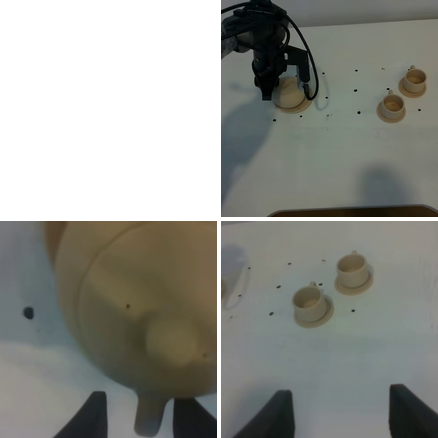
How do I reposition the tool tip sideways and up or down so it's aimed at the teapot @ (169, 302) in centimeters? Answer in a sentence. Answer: Pointing the fingers straight at the teapot @ (169, 302) calls for a shift of 0.6 cm to the right and 5.8 cm up.
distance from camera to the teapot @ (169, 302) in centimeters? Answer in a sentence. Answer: The teapot @ (169, 302) has a depth from the camera of 7.3 cm.
